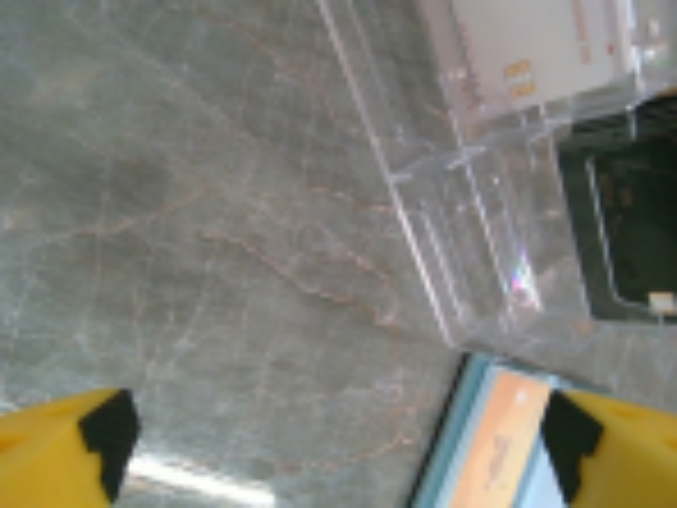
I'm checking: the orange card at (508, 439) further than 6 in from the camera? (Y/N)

Y

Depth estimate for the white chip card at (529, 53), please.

5.7 in

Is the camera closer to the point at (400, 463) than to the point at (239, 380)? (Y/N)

N

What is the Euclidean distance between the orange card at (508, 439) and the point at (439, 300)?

3.9 in

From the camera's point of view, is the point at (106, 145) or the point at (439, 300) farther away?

the point at (439, 300)

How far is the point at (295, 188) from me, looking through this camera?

6.7 in

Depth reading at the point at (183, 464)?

6.6 in

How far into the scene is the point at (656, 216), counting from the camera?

6.3 in

